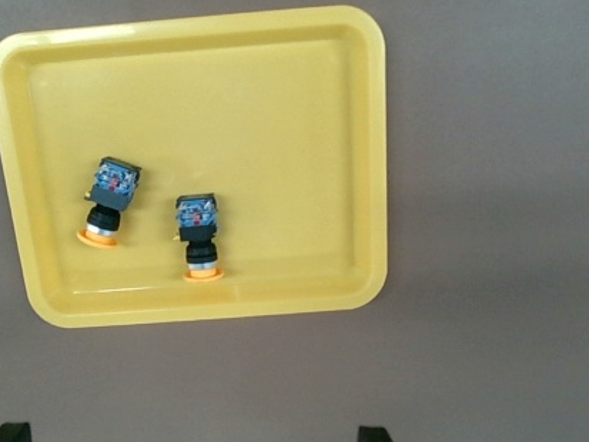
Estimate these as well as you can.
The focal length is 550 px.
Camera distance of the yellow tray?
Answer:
The distance between the lens and the yellow tray is 49.3cm.
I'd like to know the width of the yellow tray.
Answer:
The yellow tray measures 33.1cm across.
